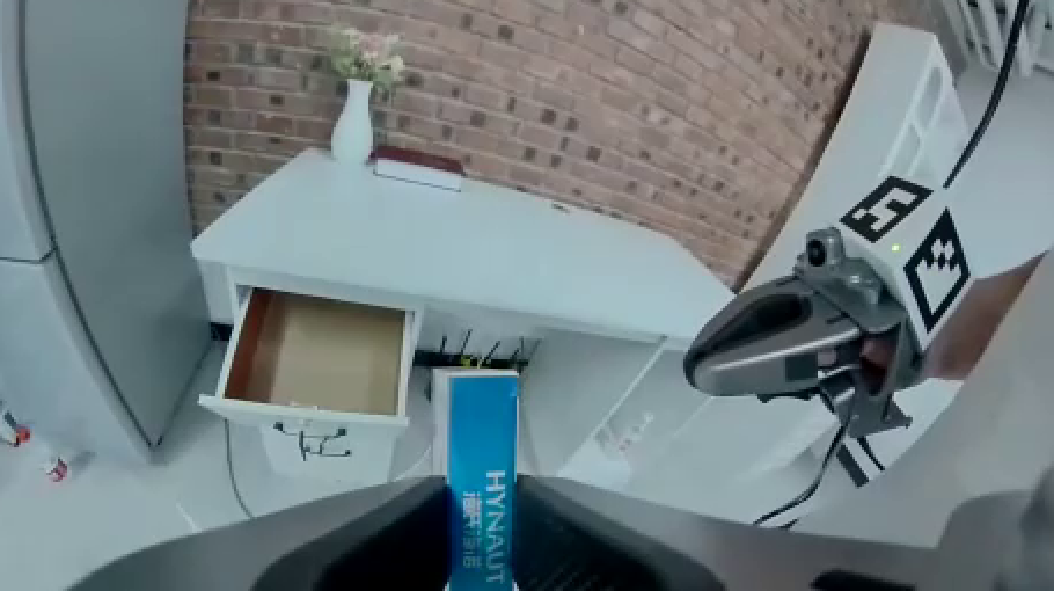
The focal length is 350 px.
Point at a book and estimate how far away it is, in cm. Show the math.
Pixel: (415, 165)
Edges: (373, 158), (461, 175)
Span in the image = √((461 - 373)² + (175 - 158)²) = 90 px
True span ≈ 23.3 cm
Distance = focal length · true span / span in the image = 350 · 23.3 / 90 = 90.6 cm
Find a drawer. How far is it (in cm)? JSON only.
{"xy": [311, 365], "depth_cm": 65.6}
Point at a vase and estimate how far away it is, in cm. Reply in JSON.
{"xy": [353, 128], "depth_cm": 82.0}
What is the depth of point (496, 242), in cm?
74.4
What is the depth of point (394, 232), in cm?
63.9
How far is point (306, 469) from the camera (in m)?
0.911
